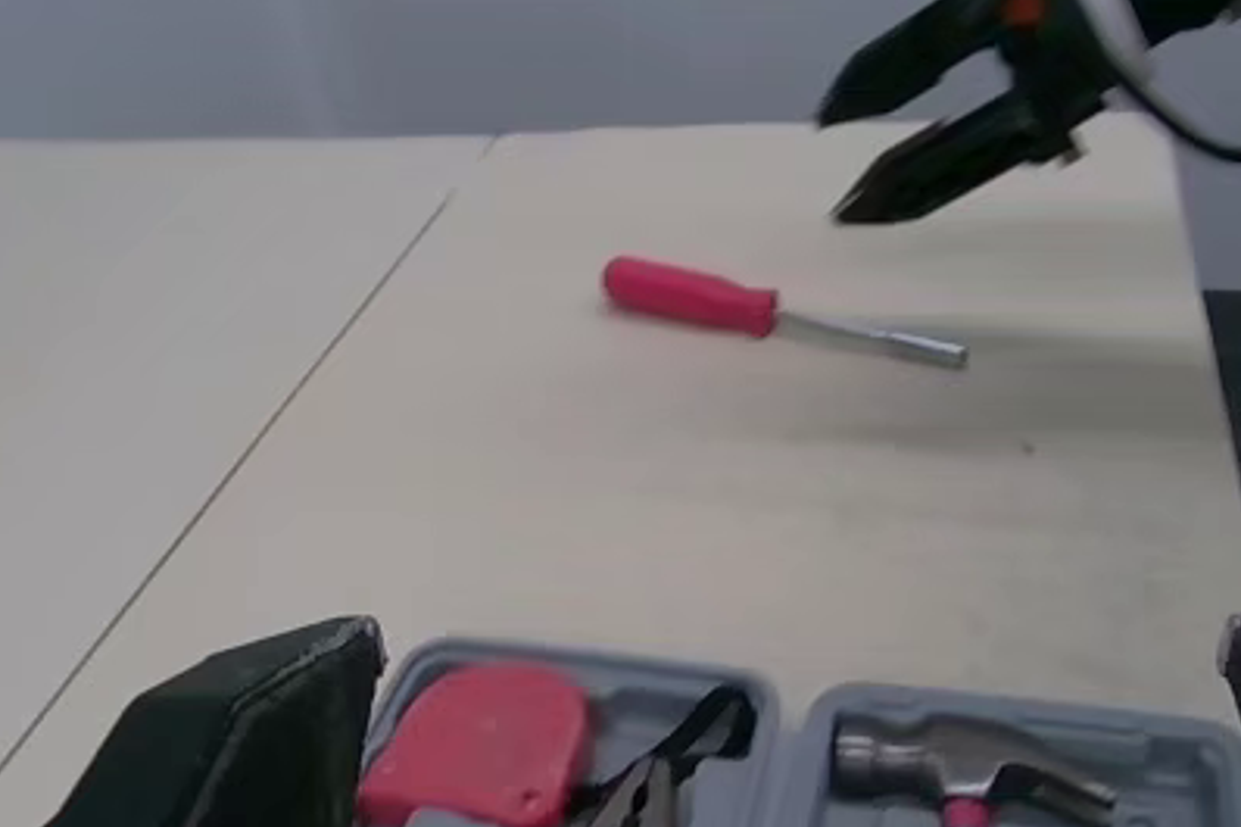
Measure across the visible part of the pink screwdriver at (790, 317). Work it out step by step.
Physical size ≈ 16.3 cm
Edges: (602, 277), (968, 356)
Size in the image = √((968 − 602)² + (356 − 277)²) = 374 px
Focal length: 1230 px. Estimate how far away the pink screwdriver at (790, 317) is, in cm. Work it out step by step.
Distance = focal length × physical size / size in the image = 1230 × 16.3 / 374 = 53.6 cm
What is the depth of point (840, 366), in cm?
51.2
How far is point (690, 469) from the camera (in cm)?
47.1
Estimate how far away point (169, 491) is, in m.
0.507
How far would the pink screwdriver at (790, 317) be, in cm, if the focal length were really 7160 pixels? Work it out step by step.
Distance = focal length × physical size / size in the image = 7160 × 16.3 / 374 = 312.1 cm
